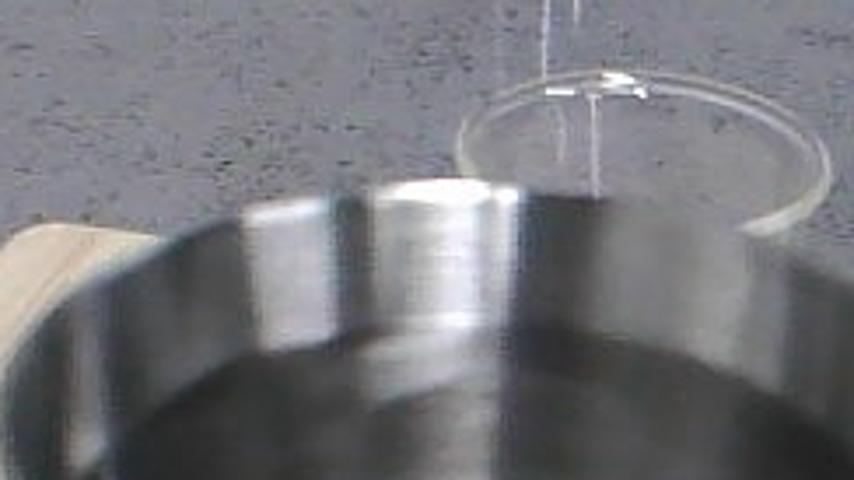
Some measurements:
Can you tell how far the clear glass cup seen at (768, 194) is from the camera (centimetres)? 38.6 centimeters
